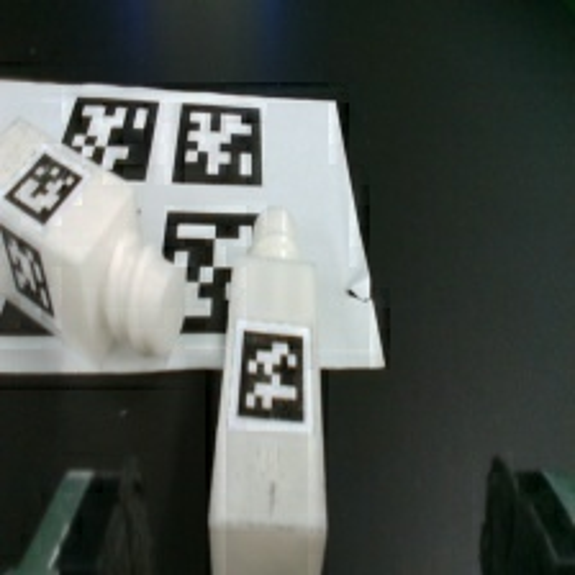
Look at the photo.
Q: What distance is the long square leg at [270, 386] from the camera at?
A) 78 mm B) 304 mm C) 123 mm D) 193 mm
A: C) 123 mm
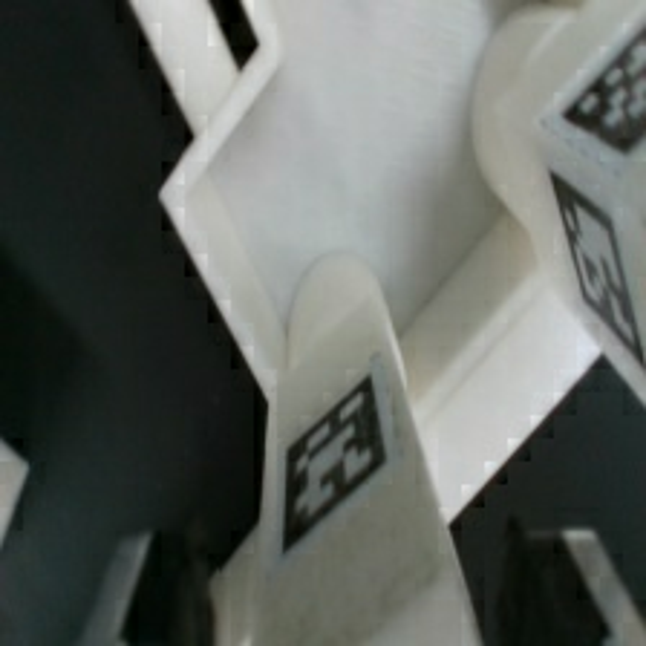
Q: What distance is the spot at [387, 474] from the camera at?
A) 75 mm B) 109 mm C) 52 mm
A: A) 75 mm
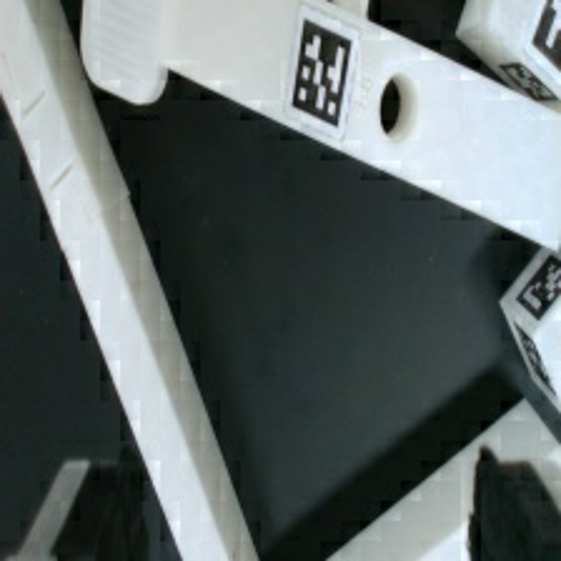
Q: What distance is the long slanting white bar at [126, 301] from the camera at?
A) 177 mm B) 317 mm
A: A) 177 mm
